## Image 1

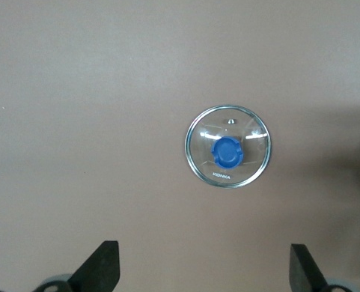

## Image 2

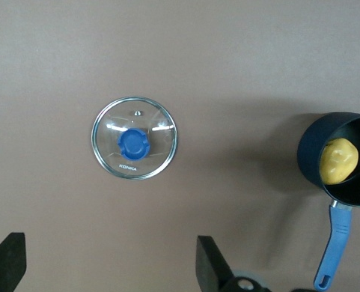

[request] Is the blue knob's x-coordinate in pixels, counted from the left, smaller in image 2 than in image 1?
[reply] yes
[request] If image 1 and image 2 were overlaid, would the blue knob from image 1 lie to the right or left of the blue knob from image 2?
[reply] right
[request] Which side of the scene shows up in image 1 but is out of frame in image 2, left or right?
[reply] left
